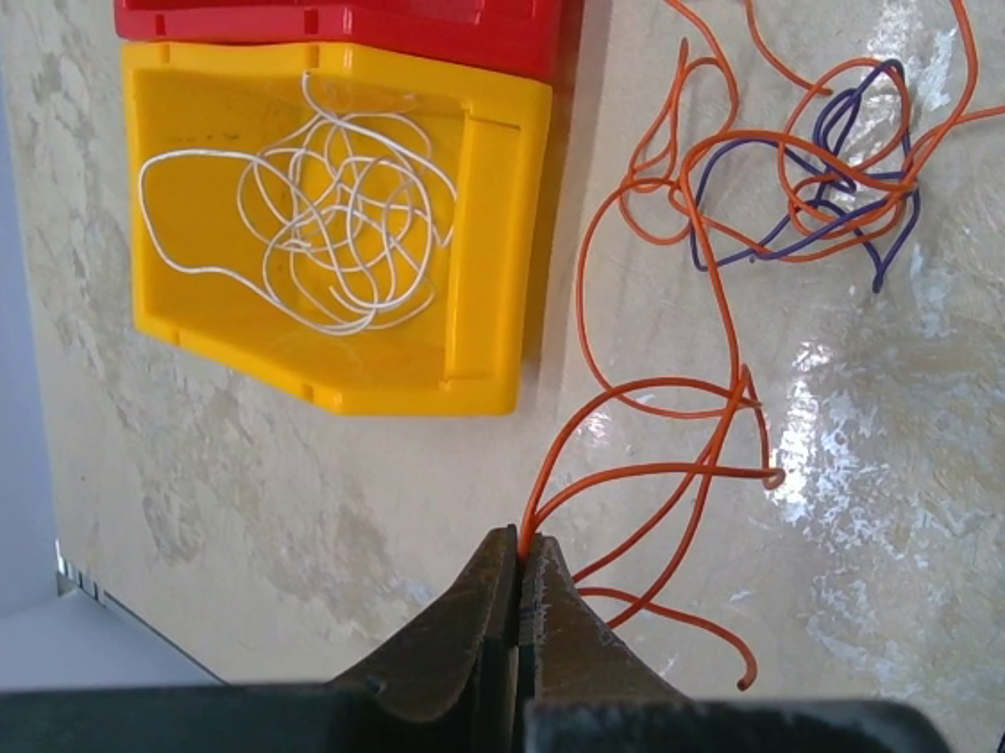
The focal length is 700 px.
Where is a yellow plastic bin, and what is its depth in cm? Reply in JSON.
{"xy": [195, 97], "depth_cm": 29.4}
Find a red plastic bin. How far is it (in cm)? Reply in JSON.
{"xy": [508, 36], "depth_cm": 22.8}
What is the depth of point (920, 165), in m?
0.201
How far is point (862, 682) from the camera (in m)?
0.243
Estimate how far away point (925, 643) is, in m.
0.229
